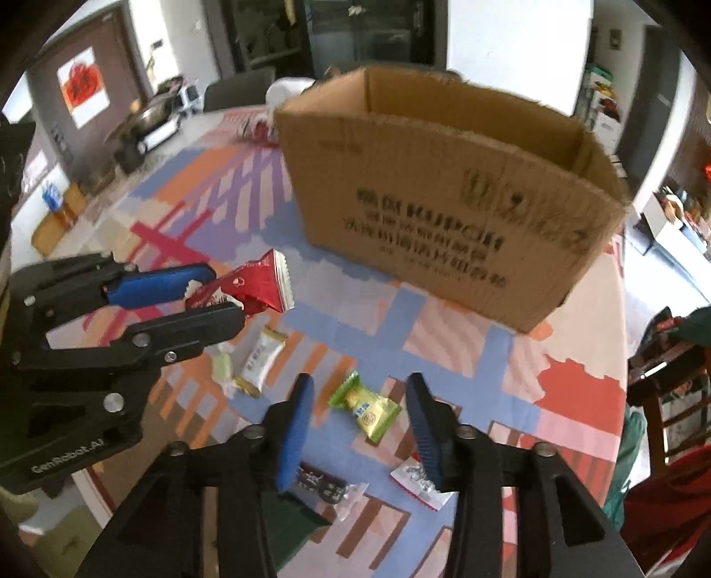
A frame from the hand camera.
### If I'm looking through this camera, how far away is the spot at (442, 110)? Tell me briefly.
From the viewpoint of this photo, the spot at (442, 110) is 21.2 centimeters away.

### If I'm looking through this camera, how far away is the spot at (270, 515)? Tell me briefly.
From the viewpoint of this photo, the spot at (270, 515) is 14.3 centimeters away.

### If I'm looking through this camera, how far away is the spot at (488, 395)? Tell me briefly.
From the viewpoint of this photo, the spot at (488, 395) is 18.8 centimeters away.

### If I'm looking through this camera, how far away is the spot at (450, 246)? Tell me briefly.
From the viewpoint of this photo, the spot at (450, 246) is 17.7 centimeters away.

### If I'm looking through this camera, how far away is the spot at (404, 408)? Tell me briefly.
From the viewpoint of this photo, the spot at (404, 408) is 18.9 centimeters away.

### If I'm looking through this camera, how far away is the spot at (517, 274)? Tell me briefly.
From the viewpoint of this photo, the spot at (517, 274) is 16.2 centimeters away.

